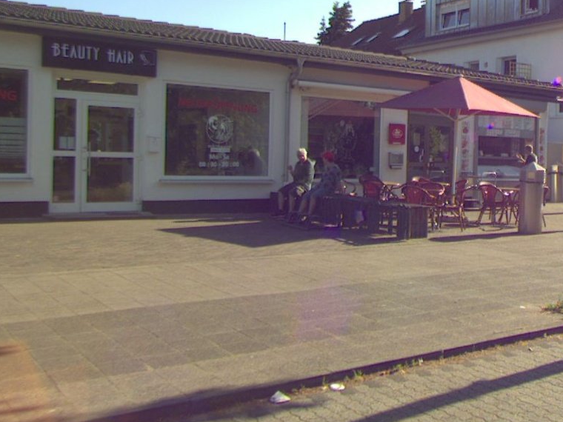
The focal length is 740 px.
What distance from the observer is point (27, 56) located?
1366 cm

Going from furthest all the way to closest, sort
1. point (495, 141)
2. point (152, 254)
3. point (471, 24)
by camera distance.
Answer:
point (471, 24) > point (495, 141) > point (152, 254)

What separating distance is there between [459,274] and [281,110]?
8.37 meters

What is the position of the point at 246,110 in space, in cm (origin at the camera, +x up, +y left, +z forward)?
(223, 76, 1724)

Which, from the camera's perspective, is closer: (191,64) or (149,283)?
(149,283)

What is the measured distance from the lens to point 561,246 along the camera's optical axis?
1112 centimetres

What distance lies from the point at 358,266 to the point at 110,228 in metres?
5.03

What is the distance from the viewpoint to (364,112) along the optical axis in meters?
18.6

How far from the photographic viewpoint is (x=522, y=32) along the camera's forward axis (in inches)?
1076

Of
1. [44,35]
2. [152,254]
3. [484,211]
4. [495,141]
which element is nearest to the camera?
[152,254]

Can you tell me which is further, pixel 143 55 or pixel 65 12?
pixel 65 12

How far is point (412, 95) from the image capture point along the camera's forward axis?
14875mm

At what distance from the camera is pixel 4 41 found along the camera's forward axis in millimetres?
13487

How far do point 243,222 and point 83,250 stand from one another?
3.93 m

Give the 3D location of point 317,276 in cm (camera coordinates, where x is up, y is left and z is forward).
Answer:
(-71, -43, 848)

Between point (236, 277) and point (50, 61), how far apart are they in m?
7.09

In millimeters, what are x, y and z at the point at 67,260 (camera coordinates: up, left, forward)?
(-563, 2542, 9641)

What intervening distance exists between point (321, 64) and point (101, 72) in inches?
180

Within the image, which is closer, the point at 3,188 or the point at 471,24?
the point at 3,188

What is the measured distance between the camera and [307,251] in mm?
10725

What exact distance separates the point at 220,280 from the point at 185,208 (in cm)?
720

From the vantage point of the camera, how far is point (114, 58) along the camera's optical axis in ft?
46.5

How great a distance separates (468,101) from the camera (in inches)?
530
